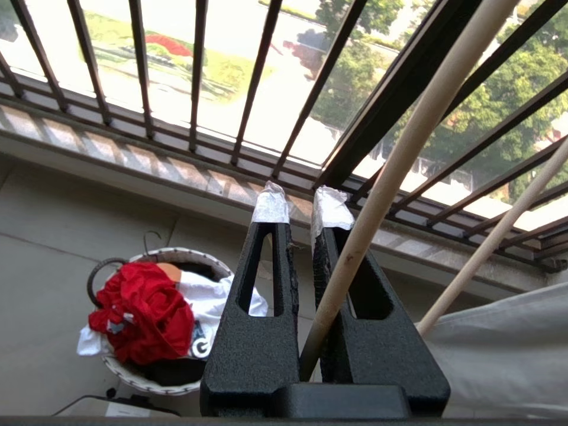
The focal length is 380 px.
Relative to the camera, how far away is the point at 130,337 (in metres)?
0.855

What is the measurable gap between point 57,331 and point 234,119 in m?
0.856

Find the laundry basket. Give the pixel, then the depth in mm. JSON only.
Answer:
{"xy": [165, 254], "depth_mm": 995}

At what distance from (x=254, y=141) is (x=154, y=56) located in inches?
14.09

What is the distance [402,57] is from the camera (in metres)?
0.728

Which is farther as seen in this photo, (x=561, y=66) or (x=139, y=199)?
(x=139, y=199)

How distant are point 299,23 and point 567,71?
464 millimetres

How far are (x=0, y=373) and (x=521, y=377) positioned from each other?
52.20 inches

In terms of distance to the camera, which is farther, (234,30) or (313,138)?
(313,138)

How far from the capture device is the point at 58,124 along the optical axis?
1100 mm

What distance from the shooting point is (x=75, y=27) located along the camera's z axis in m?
0.779

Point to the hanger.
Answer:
(389, 171)

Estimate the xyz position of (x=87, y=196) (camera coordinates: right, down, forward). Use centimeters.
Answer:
(-68.7, -5.9, 131.5)

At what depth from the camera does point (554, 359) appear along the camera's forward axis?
0.631m

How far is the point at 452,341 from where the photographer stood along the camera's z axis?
0.859 metres

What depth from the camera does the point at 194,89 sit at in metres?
0.879

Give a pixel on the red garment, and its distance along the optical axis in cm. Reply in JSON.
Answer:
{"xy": [147, 310], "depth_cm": 81.5}

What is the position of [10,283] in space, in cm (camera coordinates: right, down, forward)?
(-86.5, 22.2, 117.4)

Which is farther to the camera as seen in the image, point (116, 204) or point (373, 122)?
point (116, 204)

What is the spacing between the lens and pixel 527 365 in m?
0.669
